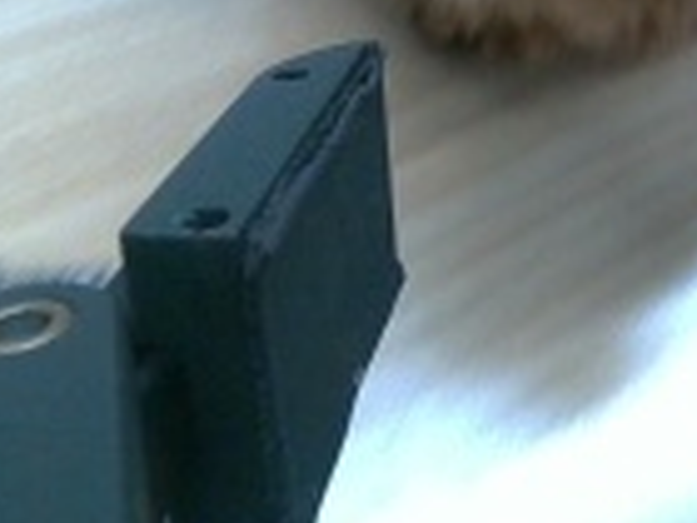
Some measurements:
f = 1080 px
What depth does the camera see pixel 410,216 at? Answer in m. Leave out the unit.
0.205
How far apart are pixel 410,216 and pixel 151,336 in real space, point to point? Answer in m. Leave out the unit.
0.126
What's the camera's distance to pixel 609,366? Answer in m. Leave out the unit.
0.186
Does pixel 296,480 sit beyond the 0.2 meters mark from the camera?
No
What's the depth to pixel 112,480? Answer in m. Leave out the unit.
0.066
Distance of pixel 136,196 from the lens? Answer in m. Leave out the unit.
0.212
